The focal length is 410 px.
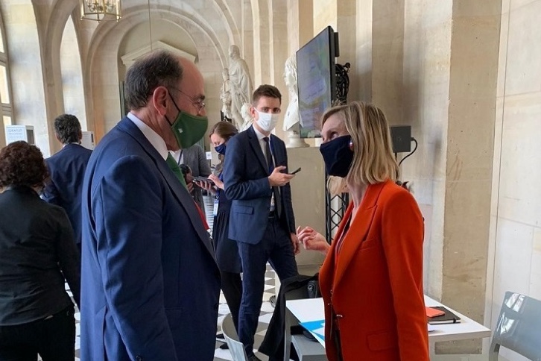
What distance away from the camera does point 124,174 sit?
1.10 meters

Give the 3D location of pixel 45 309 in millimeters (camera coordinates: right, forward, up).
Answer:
(-1105, 1996, -632)

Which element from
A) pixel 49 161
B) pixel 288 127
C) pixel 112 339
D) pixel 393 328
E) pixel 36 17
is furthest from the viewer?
pixel 36 17

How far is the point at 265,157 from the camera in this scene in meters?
2.94

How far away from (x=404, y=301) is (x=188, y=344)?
2.35 ft

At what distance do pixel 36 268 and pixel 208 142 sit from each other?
14.2 metres

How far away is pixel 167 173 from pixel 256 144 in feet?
5.34

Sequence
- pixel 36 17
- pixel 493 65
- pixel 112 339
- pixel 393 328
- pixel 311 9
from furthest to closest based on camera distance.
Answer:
pixel 36 17 → pixel 311 9 → pixel 493 65 → pixel 393 328 → pixel 112 339

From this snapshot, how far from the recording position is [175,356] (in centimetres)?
117

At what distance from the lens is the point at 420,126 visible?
9.15 feet

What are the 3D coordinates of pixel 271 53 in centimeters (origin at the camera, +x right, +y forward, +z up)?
(2, 769, 241)

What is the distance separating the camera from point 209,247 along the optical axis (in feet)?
4.31

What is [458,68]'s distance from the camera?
246cm

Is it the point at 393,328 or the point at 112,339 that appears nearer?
the point at 112,339

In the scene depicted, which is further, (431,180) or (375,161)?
(431,180)

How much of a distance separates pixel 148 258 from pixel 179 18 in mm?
16920

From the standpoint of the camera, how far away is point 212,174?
3938mm

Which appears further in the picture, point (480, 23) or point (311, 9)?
point (311, 9)

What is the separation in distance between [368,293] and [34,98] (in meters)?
10.5

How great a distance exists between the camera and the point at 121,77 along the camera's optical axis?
1694cm

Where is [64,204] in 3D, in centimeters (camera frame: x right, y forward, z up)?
(-180, 355, -21)

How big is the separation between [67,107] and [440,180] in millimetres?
15758

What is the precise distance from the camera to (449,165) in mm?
2523
